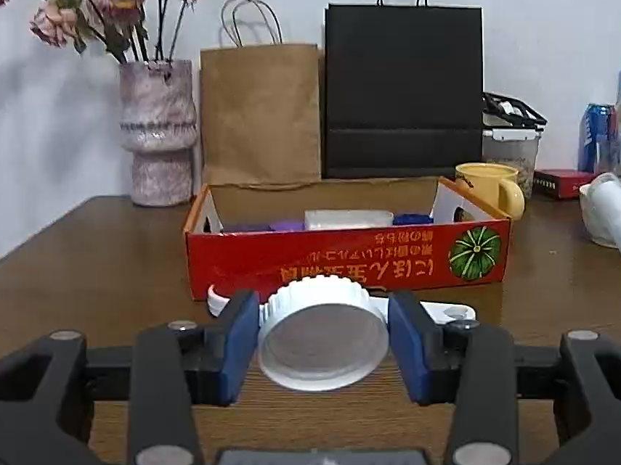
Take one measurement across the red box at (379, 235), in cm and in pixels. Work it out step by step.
Real size: about 32.6 cm
Edge pixels: (185, 243), (509, 230)
Apparent size = sqrt((509 - 185)^2 + (243 - 230)^2) = 324 px
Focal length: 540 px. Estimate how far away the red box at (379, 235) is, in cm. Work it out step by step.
Depth = focal length * real size / apparent size = 540 * 32.6 / 324 = 54.3 cm
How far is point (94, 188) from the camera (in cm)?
98.9
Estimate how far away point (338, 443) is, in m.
0.31
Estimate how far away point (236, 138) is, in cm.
91.0
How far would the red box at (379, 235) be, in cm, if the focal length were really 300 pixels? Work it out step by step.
Depth = focal length * real size / apparent size = 300 * 32.6 / 324 = 30.2 cm
